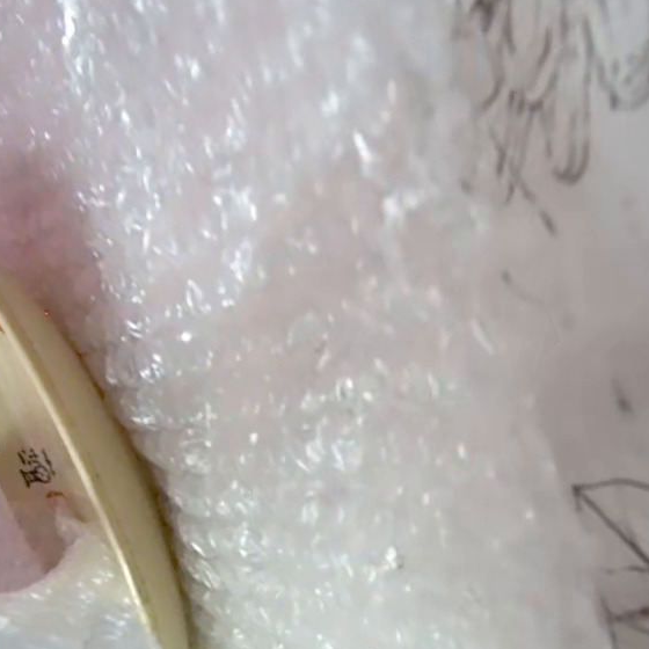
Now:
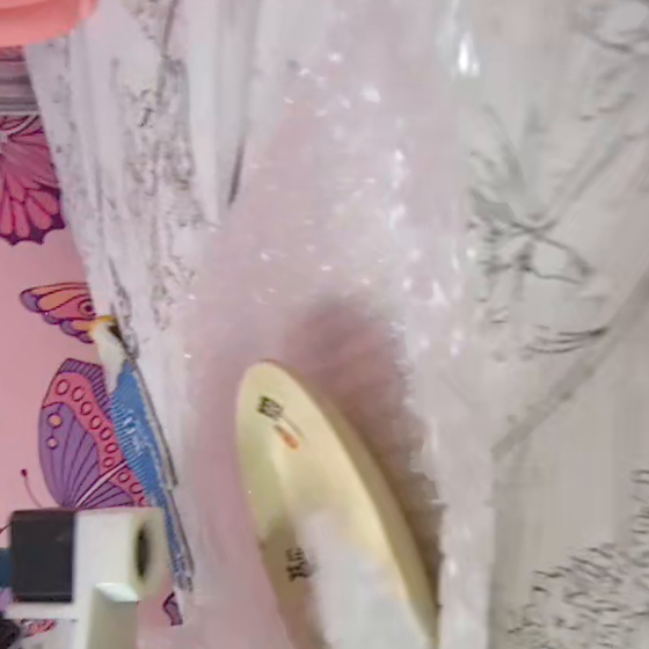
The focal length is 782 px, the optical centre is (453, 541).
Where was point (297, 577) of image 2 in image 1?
[33, 483]
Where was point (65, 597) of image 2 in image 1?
out of view
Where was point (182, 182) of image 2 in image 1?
out of view
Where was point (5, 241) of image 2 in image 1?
out of view
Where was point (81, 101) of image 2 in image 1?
out of view
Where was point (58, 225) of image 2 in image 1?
out of view
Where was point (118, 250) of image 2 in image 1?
out of view
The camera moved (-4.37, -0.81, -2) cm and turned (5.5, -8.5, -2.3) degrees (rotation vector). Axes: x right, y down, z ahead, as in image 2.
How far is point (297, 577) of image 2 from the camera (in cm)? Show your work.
Match in image 1: (33, 483)
Lens distortion: small
Corrected for the turn = (33, 483) rotated by (-5.5, 8.5, 2.3) degrees = (174, 546)
Shift in x = 174 - 297 = -123 px
Pixels from centre = 174 - 453 = -279 px
Depth = (focal length * move right - pixels from centre * move ahead) / shift = (782 * (-4.37) - (-279) * (-2)) / (-123) = (-3417.34 - 558) / (-123) = -3975.34 / (-123) = 32.3 cm
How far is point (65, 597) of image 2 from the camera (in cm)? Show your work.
Match in image 1: out of view, so can't triangulate
Depth ≈ 27.6 cm
